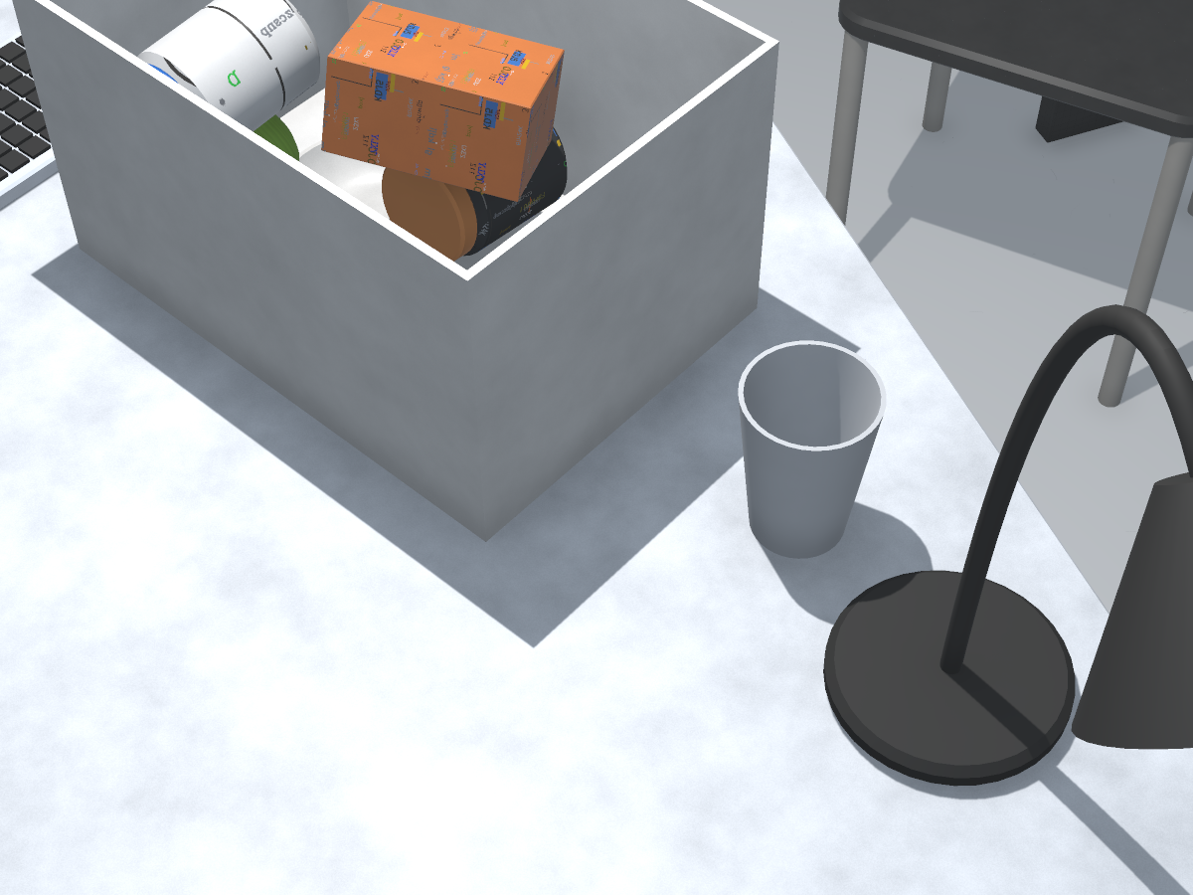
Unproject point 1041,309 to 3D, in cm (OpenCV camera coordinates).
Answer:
(57.1, -17.7, 259.9)

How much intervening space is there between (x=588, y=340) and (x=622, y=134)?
7.80 inches

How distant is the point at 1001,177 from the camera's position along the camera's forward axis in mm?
2761

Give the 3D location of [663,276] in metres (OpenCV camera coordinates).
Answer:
(0.040, -0.102, 1.211)

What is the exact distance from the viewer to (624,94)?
1290mm

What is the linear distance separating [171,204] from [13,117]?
272 mm

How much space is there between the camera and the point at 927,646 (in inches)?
44.90

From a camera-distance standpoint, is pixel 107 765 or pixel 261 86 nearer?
pixel 107 765

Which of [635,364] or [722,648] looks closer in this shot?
[722,648]

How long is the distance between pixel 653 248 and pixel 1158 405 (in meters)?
1.468

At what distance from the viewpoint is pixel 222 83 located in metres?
1.231

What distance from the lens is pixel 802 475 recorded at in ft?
3.708

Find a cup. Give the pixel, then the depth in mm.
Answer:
[806,413], 1197 mm

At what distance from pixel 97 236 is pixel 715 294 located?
0.412m

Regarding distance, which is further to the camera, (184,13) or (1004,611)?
(184,13)

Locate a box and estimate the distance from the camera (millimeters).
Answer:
[440, 99], 1205 millimeters

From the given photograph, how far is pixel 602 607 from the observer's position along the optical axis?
118.1 centimetres

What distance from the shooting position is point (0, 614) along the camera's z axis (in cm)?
117.8

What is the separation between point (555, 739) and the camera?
1.123m
